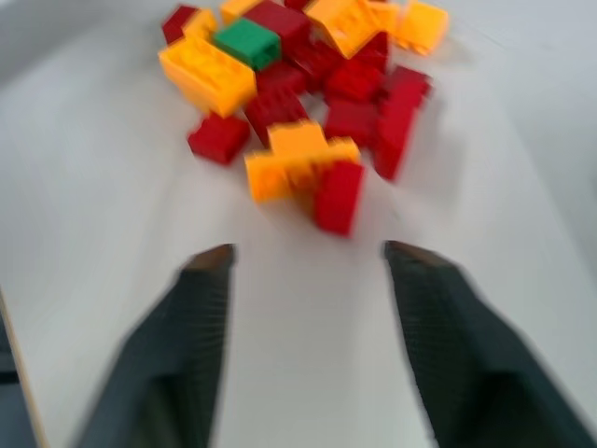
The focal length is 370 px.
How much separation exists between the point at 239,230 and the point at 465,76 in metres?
0.194

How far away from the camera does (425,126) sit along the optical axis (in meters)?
0.237

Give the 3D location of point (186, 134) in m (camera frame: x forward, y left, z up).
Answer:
(0.243, 0.071, 0.058)

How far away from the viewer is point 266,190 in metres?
0.206

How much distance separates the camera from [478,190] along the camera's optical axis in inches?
8.35

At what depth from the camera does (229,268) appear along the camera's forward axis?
93mm

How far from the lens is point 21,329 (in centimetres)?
17.9

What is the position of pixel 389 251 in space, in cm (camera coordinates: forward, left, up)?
(10.0, -2.6, -0.8)

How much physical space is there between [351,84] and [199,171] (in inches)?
4.42

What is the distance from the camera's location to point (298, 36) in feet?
0.825

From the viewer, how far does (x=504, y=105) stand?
0.244 meters

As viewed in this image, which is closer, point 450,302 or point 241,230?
point 450,302

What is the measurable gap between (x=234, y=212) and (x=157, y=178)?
0.189 ft

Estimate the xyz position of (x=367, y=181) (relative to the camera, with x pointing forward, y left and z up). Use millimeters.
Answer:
(218, -43, 25)

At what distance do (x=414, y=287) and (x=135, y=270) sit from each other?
15.9 centimetres

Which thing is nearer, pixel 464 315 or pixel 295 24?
pixel 464 315

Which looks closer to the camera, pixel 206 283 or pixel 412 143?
pixel 206 283

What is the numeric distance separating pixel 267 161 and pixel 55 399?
0.147 meters

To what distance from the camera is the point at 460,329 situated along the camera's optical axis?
6.5 centimetres

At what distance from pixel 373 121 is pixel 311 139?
0.048 m

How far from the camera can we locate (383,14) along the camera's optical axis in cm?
25.9
